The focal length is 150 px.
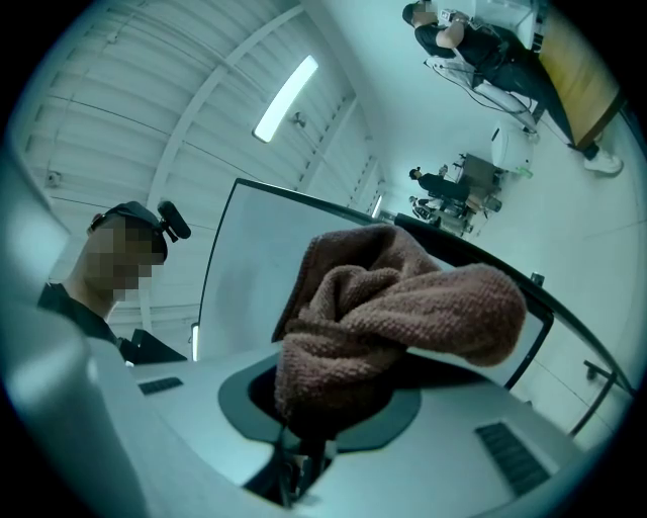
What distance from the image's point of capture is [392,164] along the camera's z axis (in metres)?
3.448

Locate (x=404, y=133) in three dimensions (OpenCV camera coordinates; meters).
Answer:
(1.597, -2.319, 2.205)

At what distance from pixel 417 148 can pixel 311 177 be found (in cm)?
234.9

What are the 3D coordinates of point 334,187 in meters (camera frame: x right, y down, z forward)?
(0.282, -1.376, 2.926)

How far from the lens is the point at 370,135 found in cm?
275.8

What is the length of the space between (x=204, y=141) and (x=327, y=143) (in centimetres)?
172.1

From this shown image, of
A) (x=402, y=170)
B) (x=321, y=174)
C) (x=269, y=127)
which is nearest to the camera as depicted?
(x=269, y=127)

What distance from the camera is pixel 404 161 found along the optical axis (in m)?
3.055

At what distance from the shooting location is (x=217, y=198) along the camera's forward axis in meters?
1.405

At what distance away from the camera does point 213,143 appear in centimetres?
109.4

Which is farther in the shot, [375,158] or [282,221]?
[375,158]

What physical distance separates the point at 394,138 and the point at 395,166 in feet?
3.494

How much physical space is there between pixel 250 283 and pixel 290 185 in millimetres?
2015

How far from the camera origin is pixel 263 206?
0.415 metres

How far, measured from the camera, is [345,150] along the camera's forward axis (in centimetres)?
263.4

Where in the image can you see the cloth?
[393,305]

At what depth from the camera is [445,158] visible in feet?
7.227

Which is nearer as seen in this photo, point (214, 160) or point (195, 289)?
point (214, 160)
